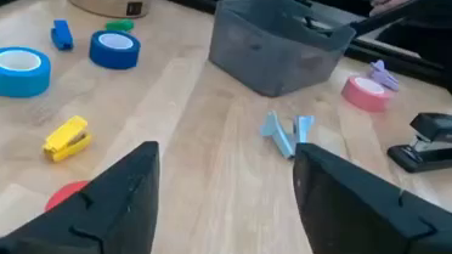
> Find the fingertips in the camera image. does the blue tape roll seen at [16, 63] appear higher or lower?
higher
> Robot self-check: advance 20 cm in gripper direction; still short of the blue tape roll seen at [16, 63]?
yes
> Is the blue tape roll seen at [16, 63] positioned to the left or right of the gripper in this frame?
left
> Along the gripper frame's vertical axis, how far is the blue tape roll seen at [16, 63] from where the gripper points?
5.9 cm down
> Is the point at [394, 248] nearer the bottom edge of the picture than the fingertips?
yes
